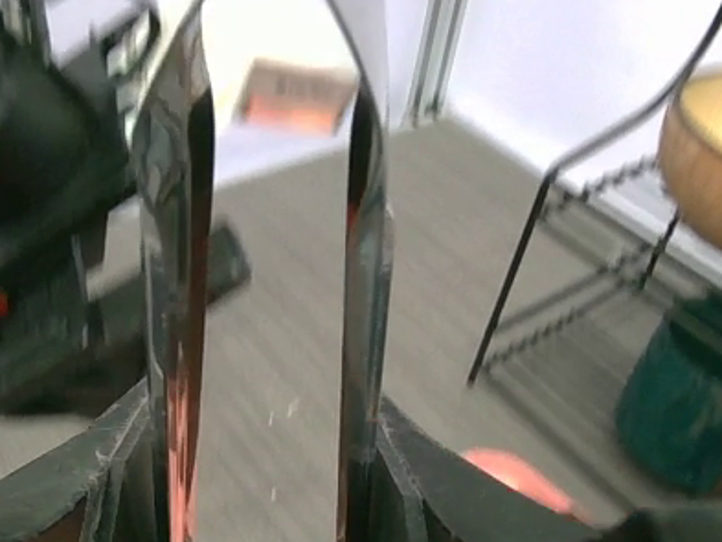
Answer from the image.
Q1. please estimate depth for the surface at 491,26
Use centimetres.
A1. Around 76.5cm

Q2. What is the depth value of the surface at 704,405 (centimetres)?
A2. Around 40.3cm

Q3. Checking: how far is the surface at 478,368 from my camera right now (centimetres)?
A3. Around 49.4cm

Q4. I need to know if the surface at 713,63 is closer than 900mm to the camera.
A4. Yes

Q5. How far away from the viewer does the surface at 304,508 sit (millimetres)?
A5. Around 410mm

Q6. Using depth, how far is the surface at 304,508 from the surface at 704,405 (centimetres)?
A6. Around 22.6cm

